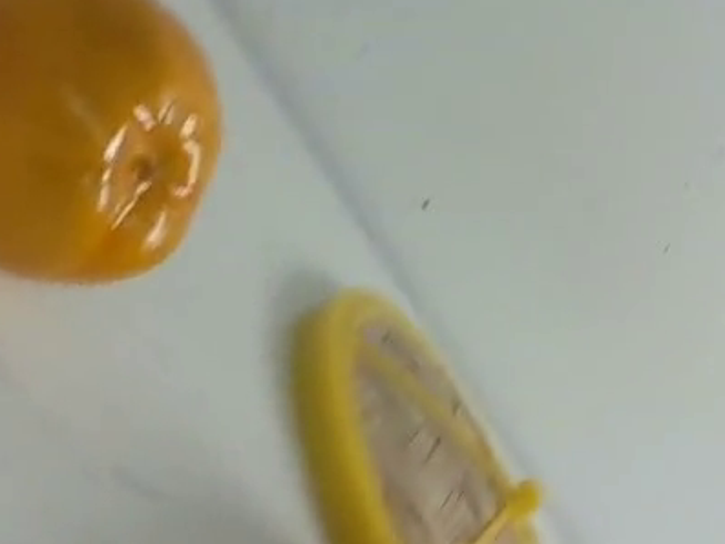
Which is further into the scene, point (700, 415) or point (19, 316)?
Point (700, 415).
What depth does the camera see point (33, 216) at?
Approx. 41.0 cm.
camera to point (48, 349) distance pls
Approx. 45.9 cm.
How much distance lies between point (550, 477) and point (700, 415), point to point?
Approx. 9.1 cm.
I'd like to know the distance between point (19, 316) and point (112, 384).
Approx. 4.5 cm.
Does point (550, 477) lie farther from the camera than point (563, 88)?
Yes.
